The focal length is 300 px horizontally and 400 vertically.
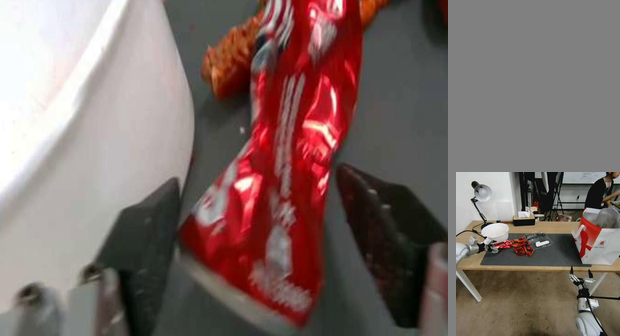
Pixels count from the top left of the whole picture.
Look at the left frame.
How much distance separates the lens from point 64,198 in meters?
0.10

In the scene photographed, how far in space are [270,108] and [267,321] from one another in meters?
0.06

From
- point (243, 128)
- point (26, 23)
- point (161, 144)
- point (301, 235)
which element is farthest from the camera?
point (26, 23)

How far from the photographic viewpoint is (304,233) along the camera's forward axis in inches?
4.23

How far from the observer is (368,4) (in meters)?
0.18

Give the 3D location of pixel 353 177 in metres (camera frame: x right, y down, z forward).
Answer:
(0.052, 0.003, 0.118)

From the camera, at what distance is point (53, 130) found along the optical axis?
0.09 meters

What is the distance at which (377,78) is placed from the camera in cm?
16.7

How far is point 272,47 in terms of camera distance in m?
0.12

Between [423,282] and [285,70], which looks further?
[285,70]

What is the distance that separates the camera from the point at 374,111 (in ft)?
0.52

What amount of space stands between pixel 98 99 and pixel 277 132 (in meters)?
0.07

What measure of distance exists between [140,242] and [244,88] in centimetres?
12.7

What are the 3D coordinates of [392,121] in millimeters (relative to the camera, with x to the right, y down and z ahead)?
(88, -18, 152)

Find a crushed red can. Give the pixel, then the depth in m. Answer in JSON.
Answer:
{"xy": [282, 129], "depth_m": 0.115}

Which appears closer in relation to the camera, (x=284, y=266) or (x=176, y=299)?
(x=284, y=266)

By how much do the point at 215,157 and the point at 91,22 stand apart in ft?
0.40

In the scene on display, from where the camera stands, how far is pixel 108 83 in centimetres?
10.7
